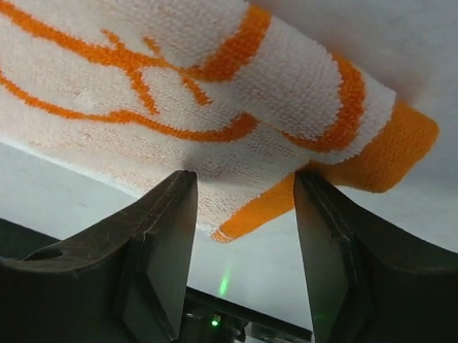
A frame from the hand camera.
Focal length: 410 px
The z-distance from the camera to the towel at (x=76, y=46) is 11 cm.
To line up with the towel, the gripper must shift left.
